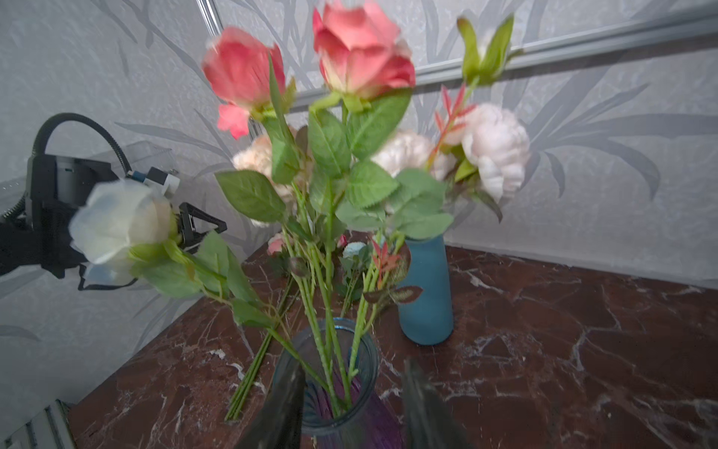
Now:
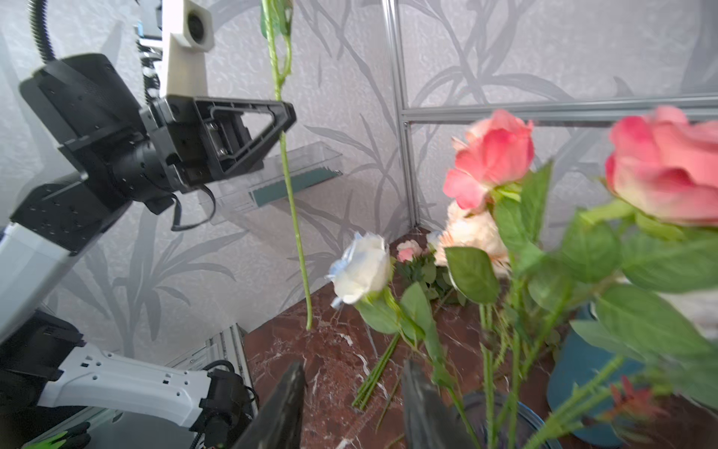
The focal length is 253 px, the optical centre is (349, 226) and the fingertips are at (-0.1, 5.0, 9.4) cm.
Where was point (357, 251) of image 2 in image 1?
[100, 196]
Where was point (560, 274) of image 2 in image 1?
[326, 178]
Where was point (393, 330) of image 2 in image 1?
[196, 291]
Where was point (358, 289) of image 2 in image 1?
[116, 245]
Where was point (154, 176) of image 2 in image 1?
out of view
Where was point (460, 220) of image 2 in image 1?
[241, 153]
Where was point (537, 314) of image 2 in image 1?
[318, 220]
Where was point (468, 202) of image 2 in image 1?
[240, 131]
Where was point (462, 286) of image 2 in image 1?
[242, 208]
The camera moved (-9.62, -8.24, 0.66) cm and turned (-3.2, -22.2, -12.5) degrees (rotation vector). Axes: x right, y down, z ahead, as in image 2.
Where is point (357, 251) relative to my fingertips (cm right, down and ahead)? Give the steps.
Match in image 1: (100, 196)
Lens distortion: small
With the camera's turn undone = (100, 196) rotated by (3.2, 22.2, 12.5) degrees = (253, 157)
Shift in x = 253 − 357 = -104 px
Pixels from centre = 253 − 349 = -96 px
Depth = (focal length × move right − pixels from centre × move ahead) / shift = (253 × (-9.62) − (-96) × 0.66) / (-104) = (-2433.86 − (-63.36)) / (-104) = -2370.5 / (-104) = 22.8 cm
Right of the camera ≈ 0.7 cm
Down from the camera ≈ 2.1 cm
Offset = (right, down, depth) − fingertips = (0.7, 2.1, 22.8) − (-0.1, 5.0, 9.4) = (0.8, -2.9, 13.4) cm
Between the fingers? no
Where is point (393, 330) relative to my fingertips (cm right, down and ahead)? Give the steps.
Match in image 1: (196, 291)
Lens distortion: small
With the camera's turn undone = (196, 291) rotated by (3.2, 22.2, 12.5) degrees = (302, 248)
Shift in x = 302 − 393 = -91 px
Pixels from centre = 302 − 349 = -47 px
Depth = (focal length × move right − pixels from centre × move ahead) / shift = (253 × (-9.62) − (-47) × 0.66) / (-91) = (-2433.86 − (-31.02)) / (-91) = -2402.84 / (-91) = 26.4 cm
Right of the camera ≈ 4.6 cm
Down from the camera ≈ 10.2 cm
Offset = (right, down, depth) − fingertips = (4.6, 10.2, 26.4) − (-0.1, 5.0, 9.4) = (4.7, 5.2, 17.0) cm
Between the fingers? no
